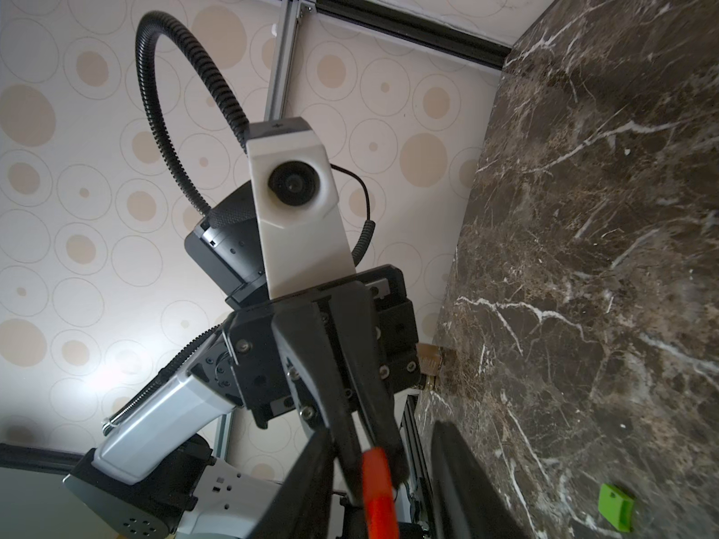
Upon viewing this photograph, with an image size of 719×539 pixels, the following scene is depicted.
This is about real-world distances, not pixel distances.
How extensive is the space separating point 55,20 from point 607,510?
1010mm

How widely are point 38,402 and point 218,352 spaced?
80.1 centimetres

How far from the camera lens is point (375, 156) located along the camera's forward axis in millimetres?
641

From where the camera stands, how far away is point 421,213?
66.1cm

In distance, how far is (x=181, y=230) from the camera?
673 mm

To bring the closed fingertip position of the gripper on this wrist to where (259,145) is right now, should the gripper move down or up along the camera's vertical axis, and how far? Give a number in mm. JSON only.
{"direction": "up", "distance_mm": 97}

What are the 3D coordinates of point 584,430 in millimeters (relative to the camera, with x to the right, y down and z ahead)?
(175, 116, 221)

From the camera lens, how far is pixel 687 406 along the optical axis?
0.156m

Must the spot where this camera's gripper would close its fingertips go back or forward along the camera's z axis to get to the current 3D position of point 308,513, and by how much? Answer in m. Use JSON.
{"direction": "back", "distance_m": 0.029}

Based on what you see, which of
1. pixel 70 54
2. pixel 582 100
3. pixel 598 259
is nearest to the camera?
pixel 598 259

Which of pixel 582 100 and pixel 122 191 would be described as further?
pixel 122 191

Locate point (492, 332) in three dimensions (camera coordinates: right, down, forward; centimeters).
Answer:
(17.9, 7.8, 38.9)

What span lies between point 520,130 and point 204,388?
0.488 m

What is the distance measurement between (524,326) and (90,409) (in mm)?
941

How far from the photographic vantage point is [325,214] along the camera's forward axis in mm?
146

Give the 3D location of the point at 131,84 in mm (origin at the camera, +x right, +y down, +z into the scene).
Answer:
(-437, -333, 621)

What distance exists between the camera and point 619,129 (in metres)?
0.241

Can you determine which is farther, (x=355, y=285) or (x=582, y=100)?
(x=582, y=100)

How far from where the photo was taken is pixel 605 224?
236 millimetres

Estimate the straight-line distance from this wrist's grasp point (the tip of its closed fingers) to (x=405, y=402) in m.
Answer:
0.704

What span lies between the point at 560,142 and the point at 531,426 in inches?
11.21

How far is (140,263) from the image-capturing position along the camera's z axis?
0.687m

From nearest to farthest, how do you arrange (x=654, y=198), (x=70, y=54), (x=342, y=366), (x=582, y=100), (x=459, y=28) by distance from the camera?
1. (x=342, y=366)
2. (x=654, y=198)
3. (x=582, y=100)
4. (x=459, y=28)
5. (x=70, y=54)

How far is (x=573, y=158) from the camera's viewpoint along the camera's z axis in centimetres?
29.2

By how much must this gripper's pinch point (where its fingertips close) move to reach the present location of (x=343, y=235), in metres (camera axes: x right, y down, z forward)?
(-0.016, -0.066, 0.061)

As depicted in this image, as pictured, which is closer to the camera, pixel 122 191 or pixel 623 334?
pixel 623 334

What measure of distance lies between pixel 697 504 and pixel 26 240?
40.38 inches
